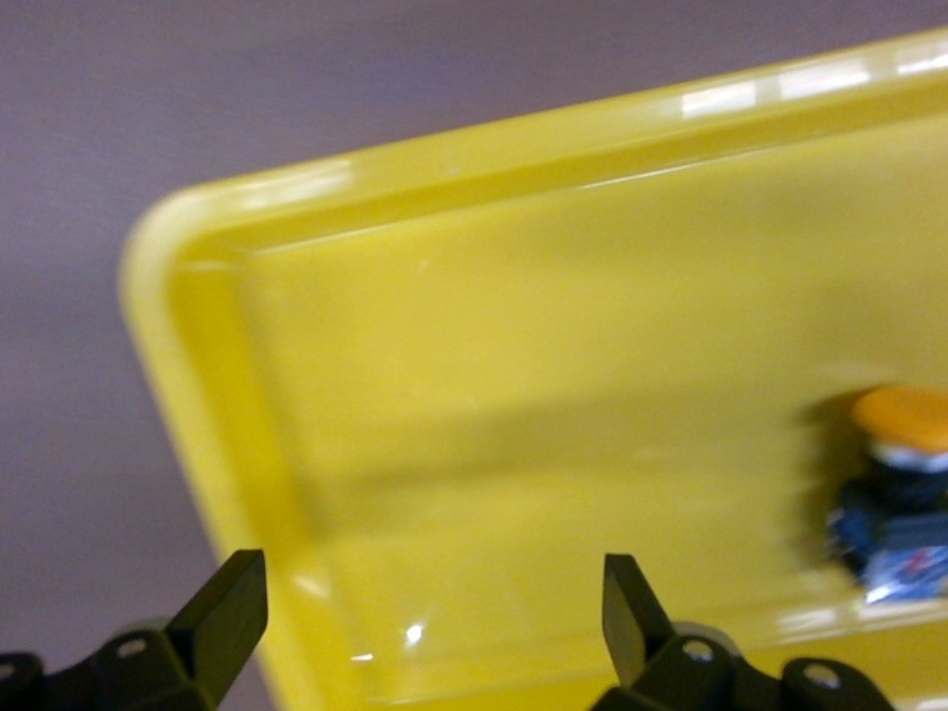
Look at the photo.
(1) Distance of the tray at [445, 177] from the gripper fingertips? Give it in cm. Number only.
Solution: 11.8
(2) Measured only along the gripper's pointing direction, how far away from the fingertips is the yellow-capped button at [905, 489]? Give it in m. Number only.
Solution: 0.047
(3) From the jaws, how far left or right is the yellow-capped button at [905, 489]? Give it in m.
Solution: 0.171 right
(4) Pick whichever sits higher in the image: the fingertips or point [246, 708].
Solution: the fingertips
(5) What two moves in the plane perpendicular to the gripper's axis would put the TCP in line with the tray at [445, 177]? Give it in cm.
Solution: 0.1 right and 11.4 up
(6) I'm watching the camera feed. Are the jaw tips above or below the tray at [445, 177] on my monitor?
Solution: below
